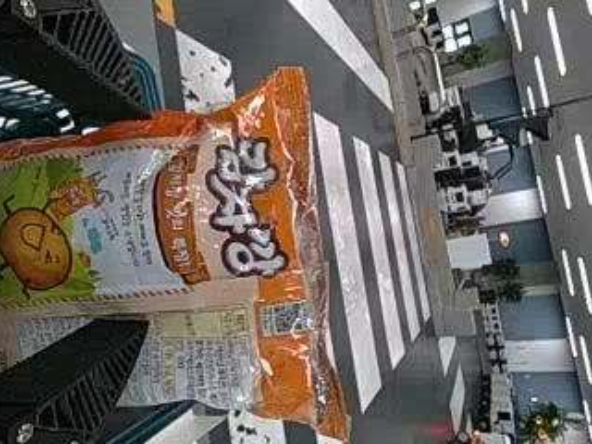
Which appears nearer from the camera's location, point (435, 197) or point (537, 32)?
point (435, 197)

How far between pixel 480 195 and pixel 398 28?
4203mm

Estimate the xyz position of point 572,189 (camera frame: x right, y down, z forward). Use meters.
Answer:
(5.723, -0.670, 8.314)

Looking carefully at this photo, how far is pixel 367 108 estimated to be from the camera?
4627 millimetres

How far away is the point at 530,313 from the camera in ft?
41.195

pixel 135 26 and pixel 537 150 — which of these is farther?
pixel 537 150

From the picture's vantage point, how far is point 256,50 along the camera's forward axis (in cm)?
237.6

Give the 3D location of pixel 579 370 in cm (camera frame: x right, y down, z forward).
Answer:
(799.9, 420.8, 1132.8)

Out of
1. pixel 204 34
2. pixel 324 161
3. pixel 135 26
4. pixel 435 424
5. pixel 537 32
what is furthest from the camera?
pixel 537 32

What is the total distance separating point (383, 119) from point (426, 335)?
2.940 meters

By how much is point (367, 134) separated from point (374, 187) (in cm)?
62.5

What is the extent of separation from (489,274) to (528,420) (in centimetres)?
510.7

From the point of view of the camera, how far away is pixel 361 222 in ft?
11.973

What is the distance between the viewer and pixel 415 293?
516.0cm

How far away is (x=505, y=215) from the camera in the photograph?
13075 millimetres

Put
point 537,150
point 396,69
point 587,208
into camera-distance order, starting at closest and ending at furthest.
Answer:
point 396,69, point 587,208, point 537,150

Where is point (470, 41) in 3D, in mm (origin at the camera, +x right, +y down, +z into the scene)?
(5622, -5814, 12876)

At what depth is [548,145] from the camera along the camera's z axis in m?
9.853

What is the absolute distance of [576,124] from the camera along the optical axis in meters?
7.001

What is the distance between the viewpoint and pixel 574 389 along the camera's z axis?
38.840 feet

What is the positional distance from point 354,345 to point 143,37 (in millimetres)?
2393

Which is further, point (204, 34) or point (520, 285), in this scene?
point (520, 285)

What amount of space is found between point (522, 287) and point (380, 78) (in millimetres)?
10150
